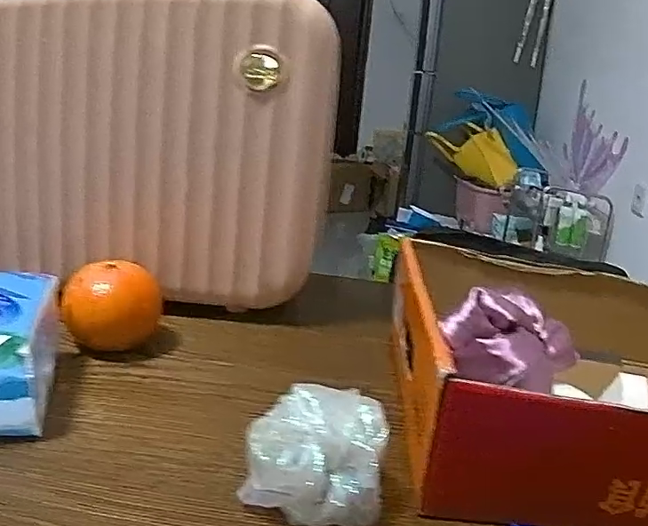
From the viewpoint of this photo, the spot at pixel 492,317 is 12.8 inches away.
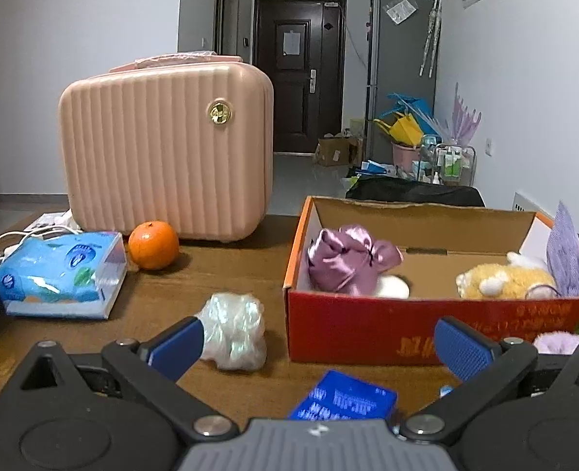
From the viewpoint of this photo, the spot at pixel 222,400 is 9.7 inches away.
